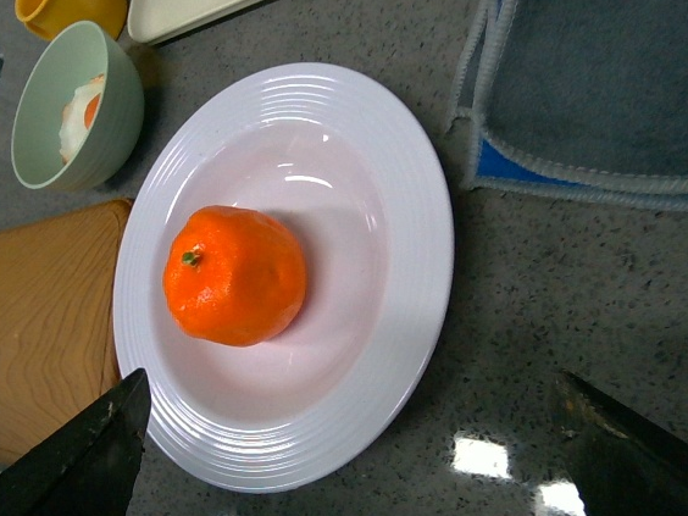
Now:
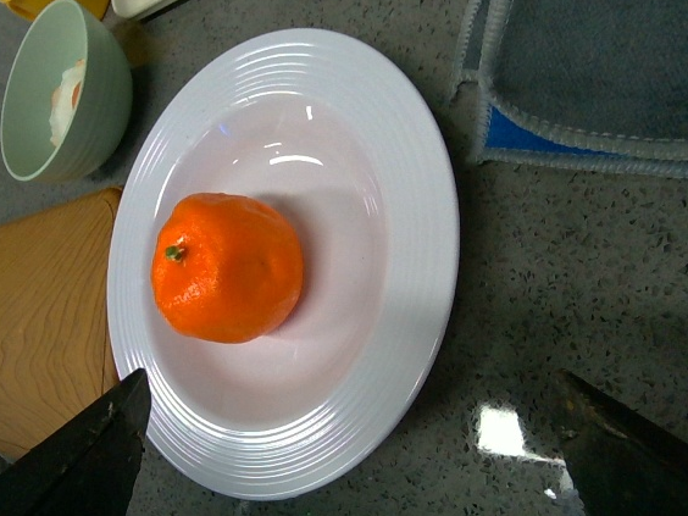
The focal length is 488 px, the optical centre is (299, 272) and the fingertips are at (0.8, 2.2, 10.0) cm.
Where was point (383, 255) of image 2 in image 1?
[383, 268]
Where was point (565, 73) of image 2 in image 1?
[546, 115]
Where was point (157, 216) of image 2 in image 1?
[168, 226]
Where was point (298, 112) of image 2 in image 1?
[308, 137]
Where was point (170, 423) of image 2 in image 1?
[171, 420]
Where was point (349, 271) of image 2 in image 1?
[350, 282]
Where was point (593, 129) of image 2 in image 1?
[570, 164]
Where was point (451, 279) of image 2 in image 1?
[445, 292]
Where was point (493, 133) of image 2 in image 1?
[483, 163]
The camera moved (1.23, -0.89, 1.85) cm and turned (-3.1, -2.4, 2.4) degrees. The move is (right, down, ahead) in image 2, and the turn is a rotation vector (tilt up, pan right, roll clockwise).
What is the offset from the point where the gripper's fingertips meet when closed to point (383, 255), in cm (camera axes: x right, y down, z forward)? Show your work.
In image 1: (383, 268)
Lens distortion: small
Without the rotation = (383, 268) rotated by (3.1, 2.4, -2.4) degrees = (404, 237)
Disparity in x = 404 − 383 = 21 px
Pixels from centre = 404 − 299 = 105 px
Depth = (focal length × move right − pixels from centre × move ahead) ÷ disparity = (488 × 1.23 − 105 × 1.85) ÷ 21 = (600.24 − 194.25) ÷ 21 = 405.99 ÷ 21 = 19.3 cm
Right of the camera = (x − centre x) × depth ÷ focal length = (383 − 299) × 19.3 ÷ 488 = 3.3 cm
Down from the camera = (y − centre y) × depth ÷ focal length = (255 − 272) × 19.3 ÷ 488 = -0.7 cm
Offset = (right, down, depth) − fingertips = (3.3, -0.7, 19.3) − (0.8, 2.2, 10.0) = (2.5, -2.9, 9.3) cm
Between the fingers? no
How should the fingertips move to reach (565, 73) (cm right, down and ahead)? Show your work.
In image 1: (546, 115)
Lens distortion: small
Without the rotation = (546, 115) rotated by (3.1, 2.4, -2.4) degrees = (570, 70)
Disparity in x = 570 − 565 = 5 px, too small to triangulate
Depth ≈ 16.7 cm
Right of the camera = (x − centre x) × depth ÷ focal length = (565 − 299) × 16.7 ÷ 488 = 9.1 cm
Down from the camera = (y − centre y) × depth ÷ focal length = (73 − 272) × 16.7 ÷ 488 = -6.8 cm
Offset = (right, down, depth) − fingertips = (9.1, -6.8, 16.7) − (0.8, 2.2, 10.0) = (8.3, -9.0, 6.7) cm
Between the fingers? no
